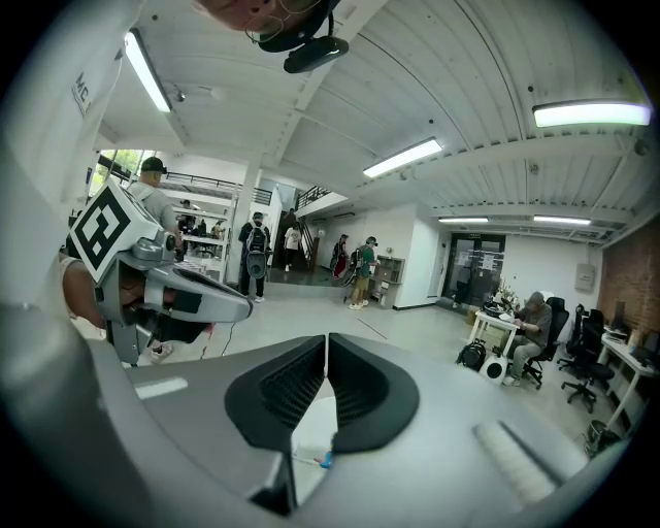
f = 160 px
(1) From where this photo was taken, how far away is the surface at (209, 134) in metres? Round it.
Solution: It's about 1.7 m away.
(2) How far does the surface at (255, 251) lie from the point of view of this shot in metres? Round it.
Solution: Looks like 2.3 m.
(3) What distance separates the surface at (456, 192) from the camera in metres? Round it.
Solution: Around 2.4 m.
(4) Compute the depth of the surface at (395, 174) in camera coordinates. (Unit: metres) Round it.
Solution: Close to 2.4 m.
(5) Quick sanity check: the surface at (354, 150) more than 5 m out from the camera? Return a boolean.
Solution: false
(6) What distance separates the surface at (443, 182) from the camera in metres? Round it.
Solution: That's 2.2 m.
